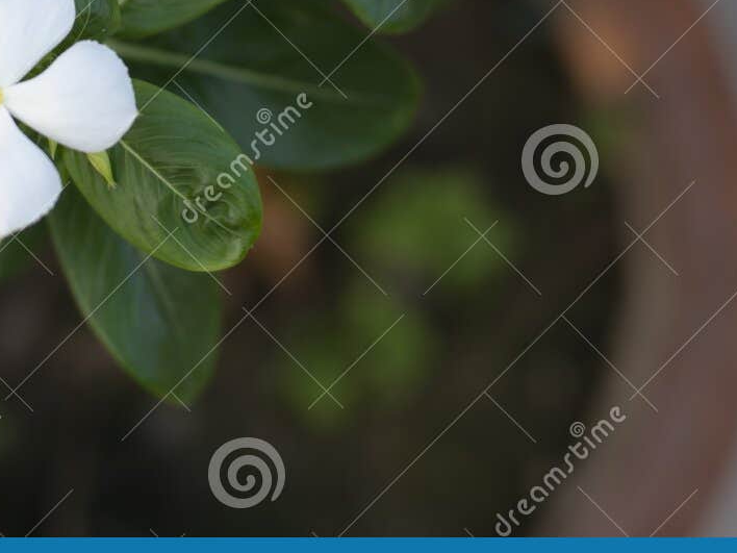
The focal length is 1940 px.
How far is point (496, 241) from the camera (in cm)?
47.0
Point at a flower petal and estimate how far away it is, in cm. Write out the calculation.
Pixel: (79, 98)
Endpoints: (5, 104), (132, 93)
Size in pixels = √((132 − 5)² + (104 − 93)²) = 127 px
True size ≈ 2.0 cm
Distance from the camera = focal length × true size ÷ size in pixels = 1940 × 2.0 ÷ 127 = 30.6 cm
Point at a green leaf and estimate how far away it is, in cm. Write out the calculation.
Pixel: (283, 81)
Endpoints: (113, 42), (413, 115)
Size in pixels = √((413 − 113)² + (115 − 42)²) = 309 px
True size ≈ 5.9 cm
Distance from the camera = focal length × true size ÷ size in pixels = 1940 × 5.9 ÷ 309 = 37.0 cm
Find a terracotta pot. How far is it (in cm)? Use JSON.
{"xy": [650, 342], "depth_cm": 43.0}
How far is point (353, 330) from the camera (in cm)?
47.3
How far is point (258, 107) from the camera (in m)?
0.371
